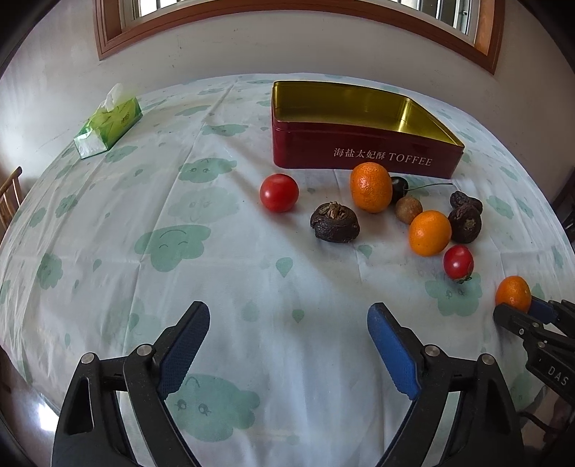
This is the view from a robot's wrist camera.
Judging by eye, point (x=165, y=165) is 0.231 meters from the camera.
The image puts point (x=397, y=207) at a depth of 0.172 meters.
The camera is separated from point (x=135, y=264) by 0.149 meters.
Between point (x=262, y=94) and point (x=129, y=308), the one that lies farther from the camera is point (x=262, y=94).
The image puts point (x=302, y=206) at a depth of 0.186 meters.
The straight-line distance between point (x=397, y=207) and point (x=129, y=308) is 0.229 meters.
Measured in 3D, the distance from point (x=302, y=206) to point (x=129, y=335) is 0.170 meters.
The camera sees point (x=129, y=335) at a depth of 0.114 meters.
